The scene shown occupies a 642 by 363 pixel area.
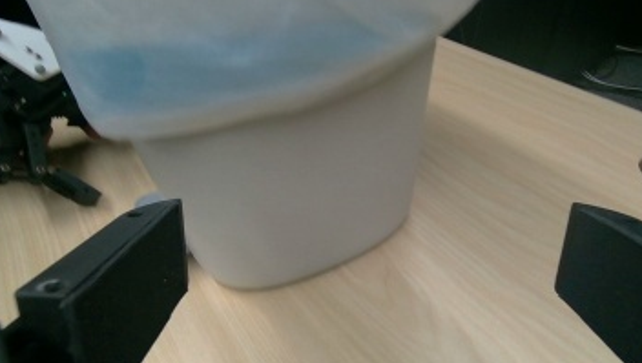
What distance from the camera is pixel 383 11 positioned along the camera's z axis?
15.7cm

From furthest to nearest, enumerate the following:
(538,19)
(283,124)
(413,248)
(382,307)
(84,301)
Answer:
1. (538,19)
2. (413,248)
3. (382,307)
4. (283,124)
5. (84,301)

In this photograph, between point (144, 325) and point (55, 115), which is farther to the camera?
point (55, 115)

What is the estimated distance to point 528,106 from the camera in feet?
1.392

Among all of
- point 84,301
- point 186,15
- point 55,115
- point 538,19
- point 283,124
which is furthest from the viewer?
point 538,19

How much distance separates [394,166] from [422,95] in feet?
0.155

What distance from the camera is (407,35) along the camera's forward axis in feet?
0.550

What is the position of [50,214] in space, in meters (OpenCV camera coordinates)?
(-0.237, 0.029, 0.351)

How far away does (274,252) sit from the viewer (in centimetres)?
25.2

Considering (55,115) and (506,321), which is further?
(55,115)

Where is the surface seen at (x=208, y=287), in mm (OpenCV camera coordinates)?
(-79, 75, 282)

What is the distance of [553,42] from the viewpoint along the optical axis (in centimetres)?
139.6

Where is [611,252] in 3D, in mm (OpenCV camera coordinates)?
(58, 14, 77)

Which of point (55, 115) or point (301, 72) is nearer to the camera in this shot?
point (301, 72)

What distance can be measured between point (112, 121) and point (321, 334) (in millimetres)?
172

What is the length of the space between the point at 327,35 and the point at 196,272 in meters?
0.208

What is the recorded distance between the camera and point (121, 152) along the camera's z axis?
41.0 cm

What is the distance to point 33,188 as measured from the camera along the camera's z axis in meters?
0.379

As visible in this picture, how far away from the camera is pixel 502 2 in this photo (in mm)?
1430

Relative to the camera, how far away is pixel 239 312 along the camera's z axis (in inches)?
10.45

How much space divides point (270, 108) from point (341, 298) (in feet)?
0.496

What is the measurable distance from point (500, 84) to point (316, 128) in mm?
353

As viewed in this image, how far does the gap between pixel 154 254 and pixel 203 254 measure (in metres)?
0.188
